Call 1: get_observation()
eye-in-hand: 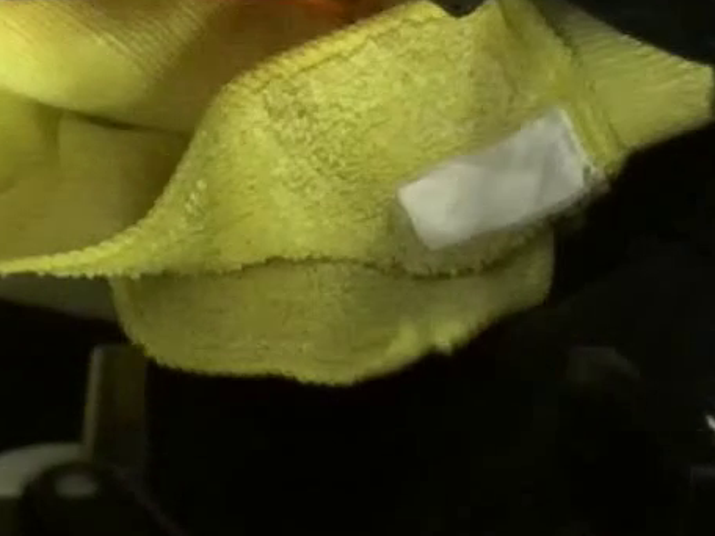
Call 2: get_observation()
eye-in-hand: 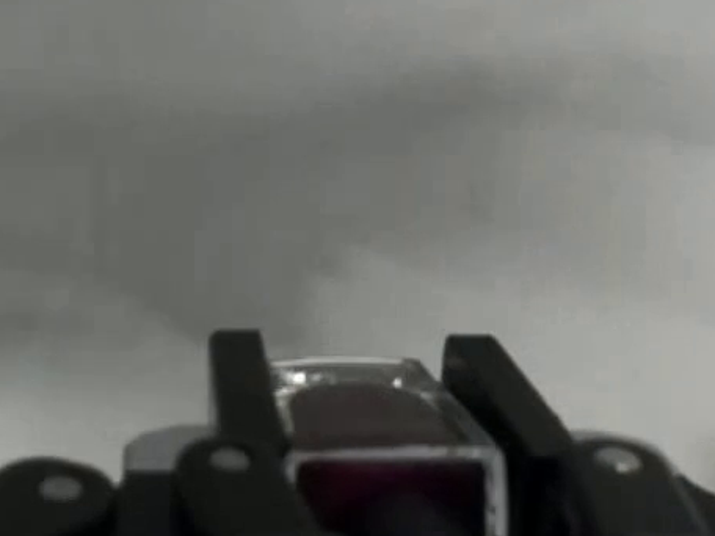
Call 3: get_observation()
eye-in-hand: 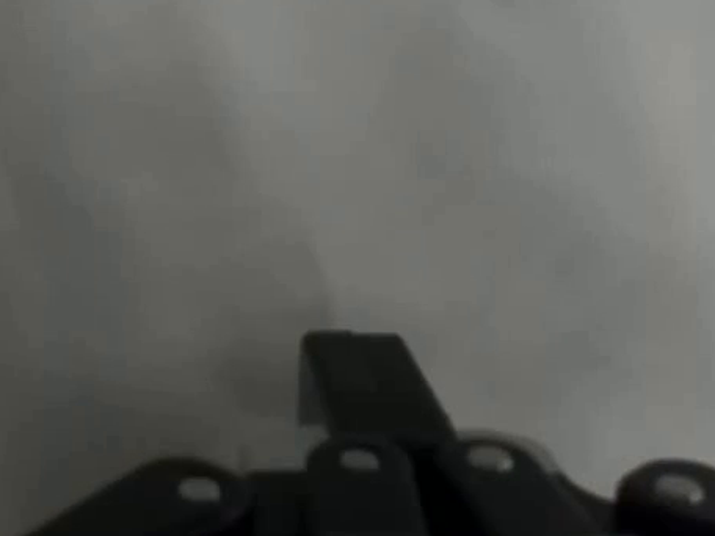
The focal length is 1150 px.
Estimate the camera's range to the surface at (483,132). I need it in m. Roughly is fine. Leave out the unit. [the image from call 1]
0.23

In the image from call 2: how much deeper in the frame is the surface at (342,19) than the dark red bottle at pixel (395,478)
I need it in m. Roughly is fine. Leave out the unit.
0.08

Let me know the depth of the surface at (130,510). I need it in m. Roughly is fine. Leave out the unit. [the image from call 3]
0.11

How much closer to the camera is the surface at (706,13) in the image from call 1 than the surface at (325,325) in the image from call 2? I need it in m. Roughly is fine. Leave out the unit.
0.04

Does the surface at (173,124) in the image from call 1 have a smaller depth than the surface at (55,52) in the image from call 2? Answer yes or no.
no

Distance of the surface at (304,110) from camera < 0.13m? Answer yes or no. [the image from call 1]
no

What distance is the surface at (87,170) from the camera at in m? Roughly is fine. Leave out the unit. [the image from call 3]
0.17

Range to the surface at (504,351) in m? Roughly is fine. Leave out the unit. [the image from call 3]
0.19

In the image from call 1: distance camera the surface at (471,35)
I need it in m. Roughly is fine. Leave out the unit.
0.22

